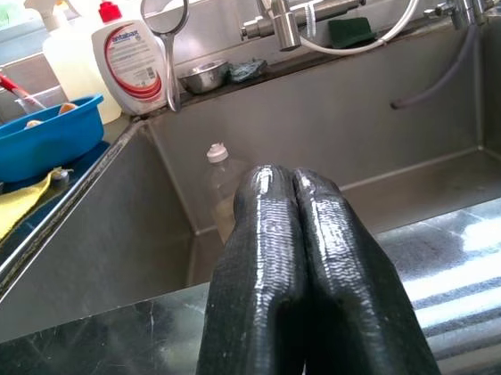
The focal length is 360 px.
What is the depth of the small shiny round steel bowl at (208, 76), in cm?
55.6
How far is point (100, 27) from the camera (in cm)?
51.9
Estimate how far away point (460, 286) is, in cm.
11.7
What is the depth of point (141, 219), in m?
0.432
